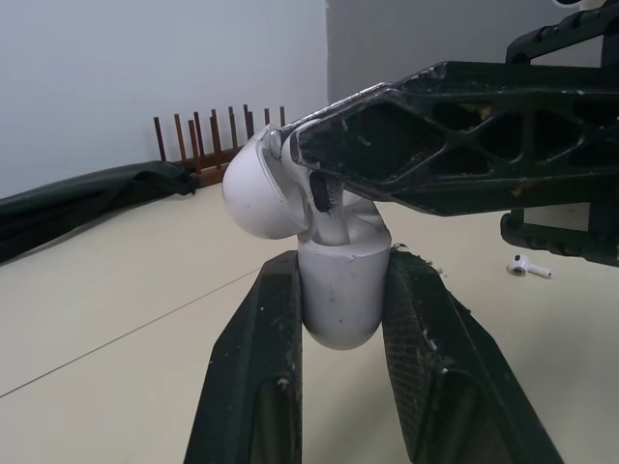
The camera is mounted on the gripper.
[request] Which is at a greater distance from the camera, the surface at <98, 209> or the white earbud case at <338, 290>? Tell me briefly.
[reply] The surface at <98, 209> is further.
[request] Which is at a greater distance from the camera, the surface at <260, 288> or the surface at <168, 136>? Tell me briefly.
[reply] The surface at <168, 136> is further.
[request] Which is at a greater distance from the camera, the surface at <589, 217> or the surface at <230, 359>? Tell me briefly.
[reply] The surface at <589, 217> is further.
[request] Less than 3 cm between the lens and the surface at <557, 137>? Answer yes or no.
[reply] no
